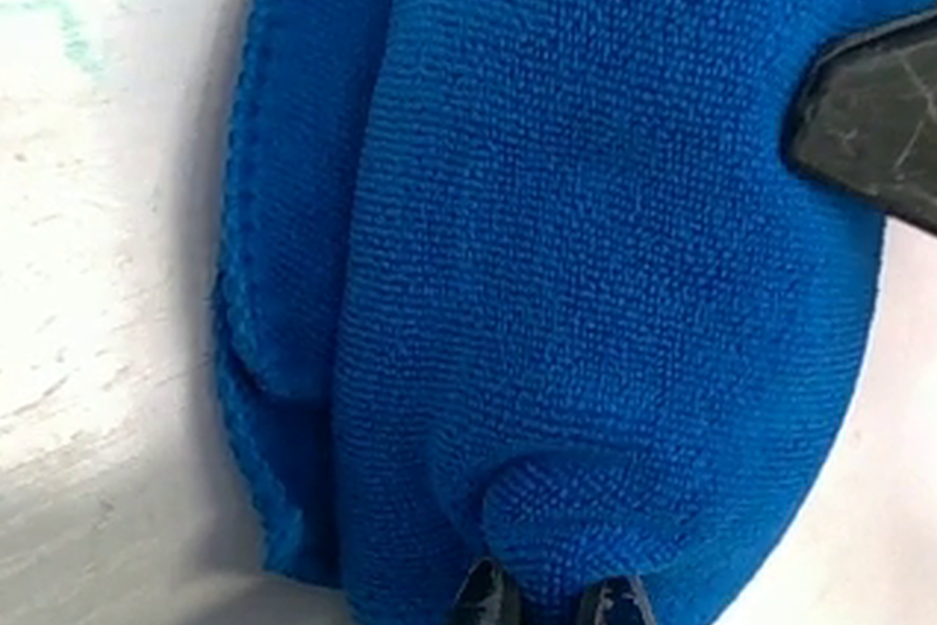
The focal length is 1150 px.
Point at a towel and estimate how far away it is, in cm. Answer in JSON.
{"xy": [611, 104], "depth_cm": 12.8}
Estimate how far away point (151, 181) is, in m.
0.13
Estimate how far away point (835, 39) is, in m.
0.13
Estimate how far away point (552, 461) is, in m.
0.13
